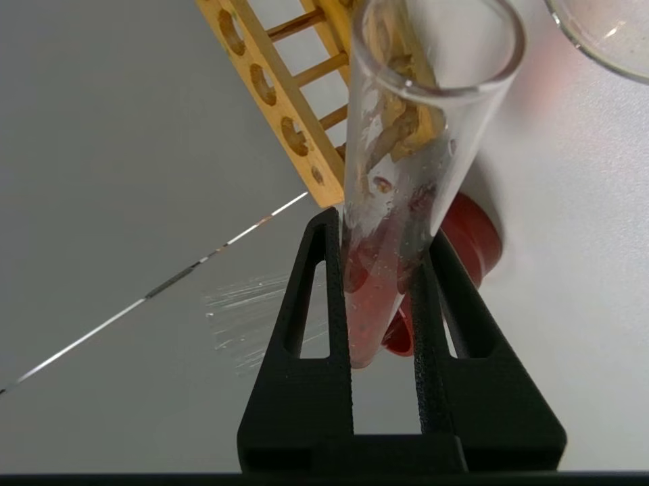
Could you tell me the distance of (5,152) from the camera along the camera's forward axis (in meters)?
0.353

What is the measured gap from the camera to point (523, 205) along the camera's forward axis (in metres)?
0.247

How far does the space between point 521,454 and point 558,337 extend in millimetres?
259

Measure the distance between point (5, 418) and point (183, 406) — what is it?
0.450 ft

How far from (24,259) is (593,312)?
0.418 meters

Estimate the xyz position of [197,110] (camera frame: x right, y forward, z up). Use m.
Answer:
(-0.119, 0.408, 0.124)

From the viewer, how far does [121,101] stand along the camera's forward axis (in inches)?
15.12

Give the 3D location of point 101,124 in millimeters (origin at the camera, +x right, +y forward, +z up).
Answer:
(-192, 379, 103)

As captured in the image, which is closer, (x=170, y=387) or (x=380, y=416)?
(x=170, y=387)

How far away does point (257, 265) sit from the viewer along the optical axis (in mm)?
433

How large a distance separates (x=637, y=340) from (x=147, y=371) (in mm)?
375

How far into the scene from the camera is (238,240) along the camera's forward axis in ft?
1.397

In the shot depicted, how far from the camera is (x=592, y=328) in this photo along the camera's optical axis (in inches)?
10.17

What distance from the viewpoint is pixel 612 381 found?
271 millimetres

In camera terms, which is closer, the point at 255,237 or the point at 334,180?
the point at 334,180

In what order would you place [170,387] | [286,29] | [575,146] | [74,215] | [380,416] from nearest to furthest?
[575,146] < [286,29] < [74,215] < [170,387] < [380,416]

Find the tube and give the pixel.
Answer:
(381, 297)

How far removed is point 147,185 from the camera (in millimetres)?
393
